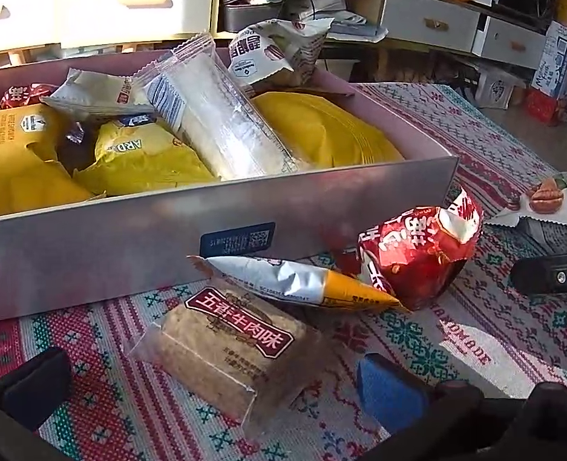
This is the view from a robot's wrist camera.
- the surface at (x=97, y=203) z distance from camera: 14 cm
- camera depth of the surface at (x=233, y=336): 13 cm
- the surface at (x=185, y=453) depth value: 12 cm
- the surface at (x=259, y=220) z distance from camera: 17 cm
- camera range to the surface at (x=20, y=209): 15 cm
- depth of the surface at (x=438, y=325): 18 cm
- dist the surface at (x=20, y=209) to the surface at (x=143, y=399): 9 cm
